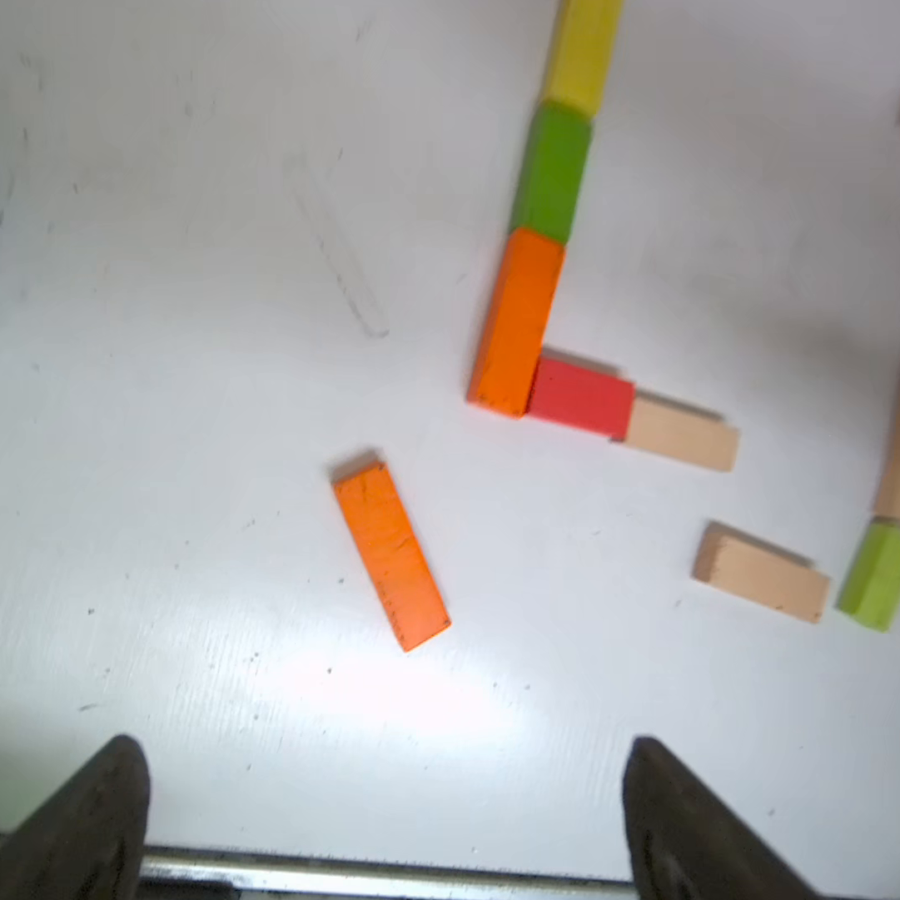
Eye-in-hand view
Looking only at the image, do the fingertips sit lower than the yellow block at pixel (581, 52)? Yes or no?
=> Yes.
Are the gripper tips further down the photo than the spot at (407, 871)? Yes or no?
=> No.
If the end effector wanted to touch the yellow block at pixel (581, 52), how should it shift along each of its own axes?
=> Right by 4.0in; up by 5.2in; forward by 11.2in.
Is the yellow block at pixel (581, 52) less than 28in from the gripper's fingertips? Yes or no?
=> Yes.
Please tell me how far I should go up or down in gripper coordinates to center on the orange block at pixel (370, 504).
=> Down by 2.3in.
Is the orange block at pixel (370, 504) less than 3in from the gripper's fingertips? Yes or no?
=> No.
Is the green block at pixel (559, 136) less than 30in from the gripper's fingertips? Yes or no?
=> Yes.
